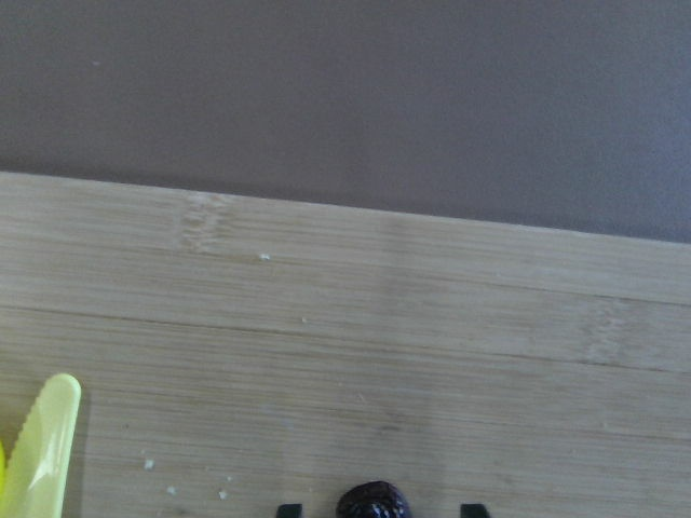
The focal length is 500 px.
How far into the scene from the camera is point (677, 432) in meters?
0.174

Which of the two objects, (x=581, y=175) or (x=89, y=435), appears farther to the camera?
(x=581, y=175)

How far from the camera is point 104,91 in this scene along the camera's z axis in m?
0.171

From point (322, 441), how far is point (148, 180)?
4.17 inches

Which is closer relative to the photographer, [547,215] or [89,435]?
[89,435]

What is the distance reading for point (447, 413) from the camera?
0.168 meters

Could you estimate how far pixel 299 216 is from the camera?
164 millimetres

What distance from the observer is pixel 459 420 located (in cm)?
16.8

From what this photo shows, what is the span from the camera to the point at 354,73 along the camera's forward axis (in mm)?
177

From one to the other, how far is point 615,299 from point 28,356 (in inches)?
7.56

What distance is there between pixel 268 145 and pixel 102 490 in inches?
4.93

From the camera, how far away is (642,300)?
0.566ft

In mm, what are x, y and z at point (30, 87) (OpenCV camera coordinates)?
(-107, -59, 169)

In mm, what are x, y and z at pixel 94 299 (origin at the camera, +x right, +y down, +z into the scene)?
(-79, 12, 157)

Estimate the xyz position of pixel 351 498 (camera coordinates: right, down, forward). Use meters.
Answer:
(0.002, 0.077, 0.163)

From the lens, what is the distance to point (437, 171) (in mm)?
180

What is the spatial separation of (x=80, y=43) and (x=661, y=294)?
21.7 centimetres

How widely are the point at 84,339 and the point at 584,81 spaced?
19.4cm

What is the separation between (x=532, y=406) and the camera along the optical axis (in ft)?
0.558

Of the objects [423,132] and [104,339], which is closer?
[104,339]
